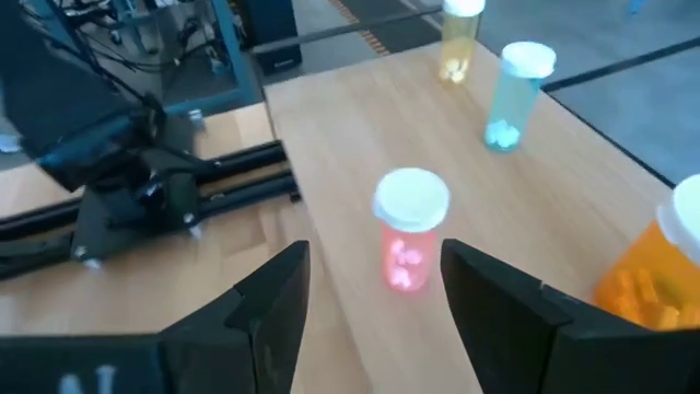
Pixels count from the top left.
In the camera image, the orange bottle @ (648, 291) is present on which side of the pink bottle @ (411, 195): right or left? Right
If you swept your eyes up from the bottom edge of the picture, which of the orange bottle @ (648, 291) or the pink bottle @ (411, 195) would you come to first? The orange bottle
Pick the item nearer the photo's right edge: the orange bottle @ (648, 291) or the pink bottle @ (411, 195)? The orange bottle
